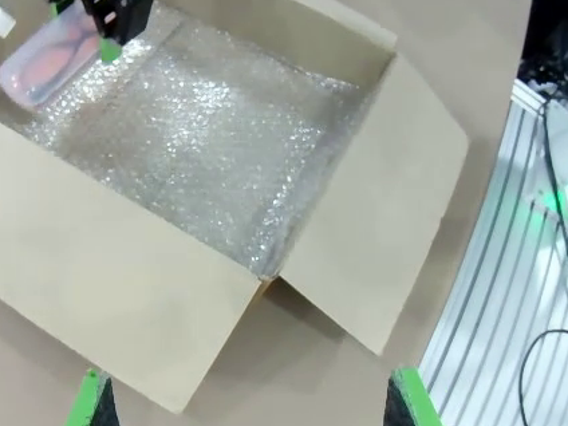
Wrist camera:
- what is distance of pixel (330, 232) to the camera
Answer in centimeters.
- approximately 36 cm
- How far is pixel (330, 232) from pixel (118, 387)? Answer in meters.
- approximately 0.22 m
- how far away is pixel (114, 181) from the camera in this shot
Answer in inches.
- approximately 17 in
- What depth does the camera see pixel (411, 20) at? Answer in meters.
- approximately 0.61 m
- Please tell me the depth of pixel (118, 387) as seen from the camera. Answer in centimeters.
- approximately 38 cm
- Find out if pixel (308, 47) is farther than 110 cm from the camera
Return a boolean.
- false
